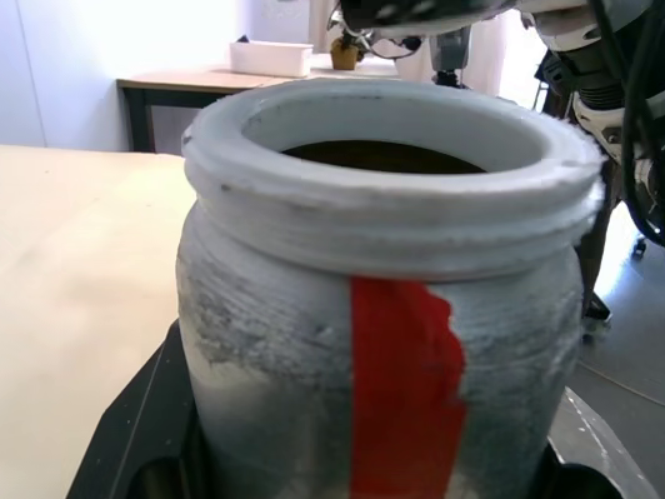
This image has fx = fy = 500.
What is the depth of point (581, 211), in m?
0.056
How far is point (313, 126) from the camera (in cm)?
6.6
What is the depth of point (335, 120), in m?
0.066
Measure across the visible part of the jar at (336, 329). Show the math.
True span ≈ 4.9 cm
Edge pixels: (181, 329), (579, 329)
Apparent span = 579 - 181 = 398 px
